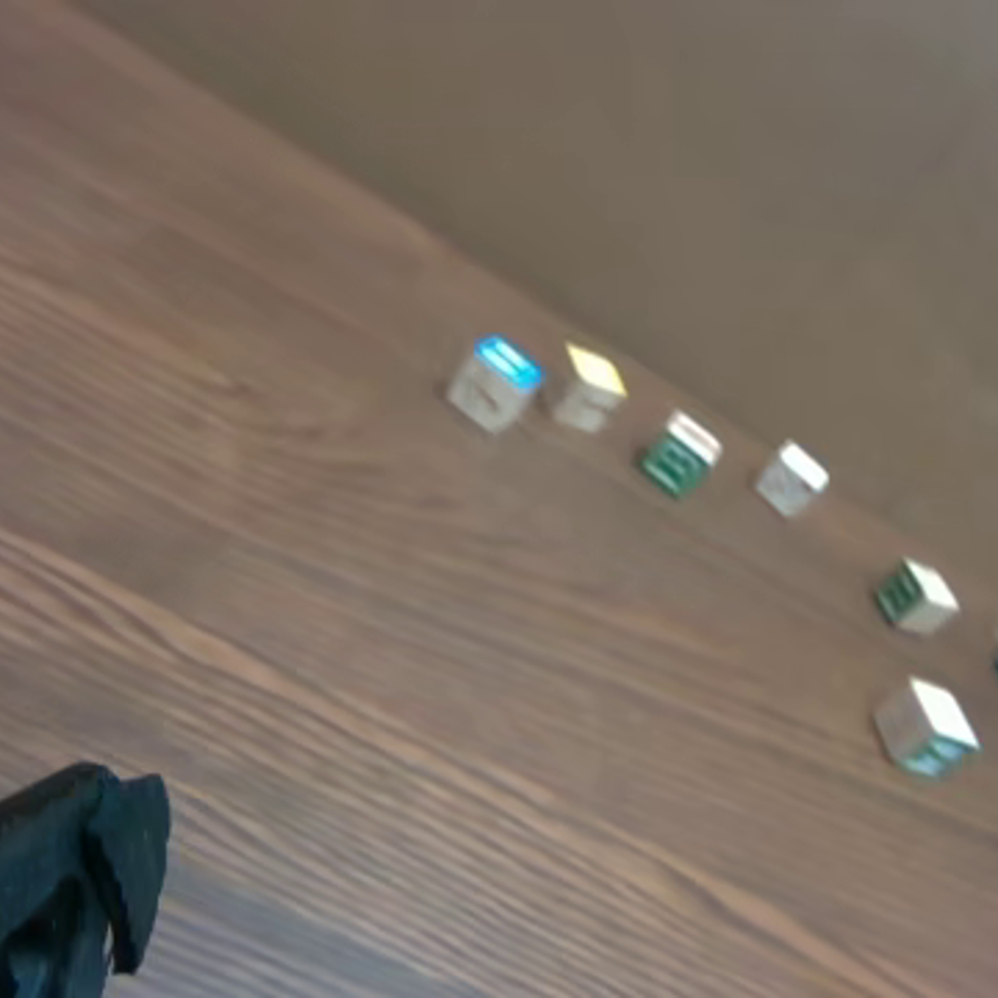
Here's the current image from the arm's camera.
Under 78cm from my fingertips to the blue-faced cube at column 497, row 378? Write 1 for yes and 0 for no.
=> 1
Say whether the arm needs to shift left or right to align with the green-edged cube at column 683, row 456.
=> Right
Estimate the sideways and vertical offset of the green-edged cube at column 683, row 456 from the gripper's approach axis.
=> Right by 6.3cm / down by 12.1cm
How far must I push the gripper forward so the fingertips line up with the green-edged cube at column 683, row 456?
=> 38.0cm
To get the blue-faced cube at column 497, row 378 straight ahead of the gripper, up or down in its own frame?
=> Down
